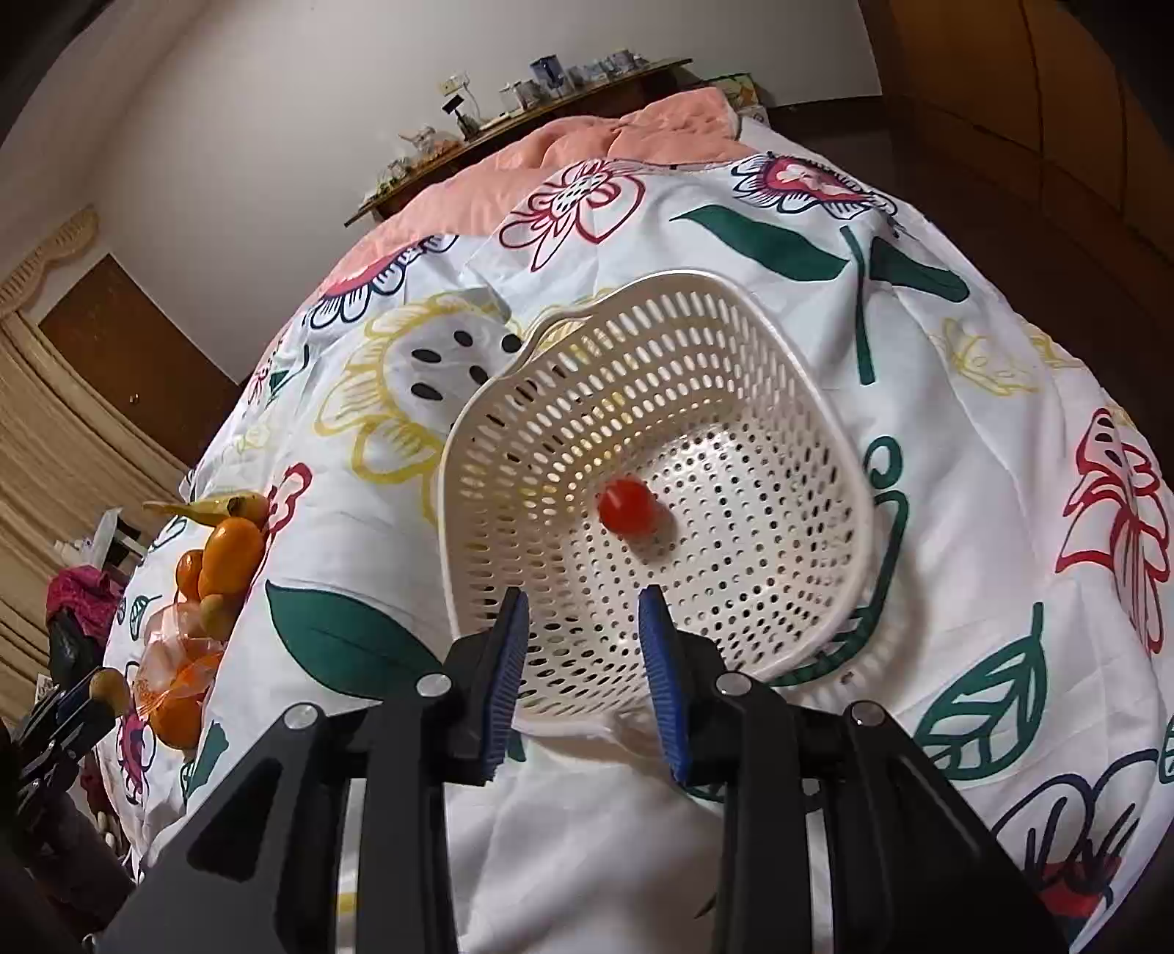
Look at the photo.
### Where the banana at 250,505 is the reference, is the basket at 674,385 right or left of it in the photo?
right

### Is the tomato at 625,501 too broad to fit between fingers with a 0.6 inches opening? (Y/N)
Y

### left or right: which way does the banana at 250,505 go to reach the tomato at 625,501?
right

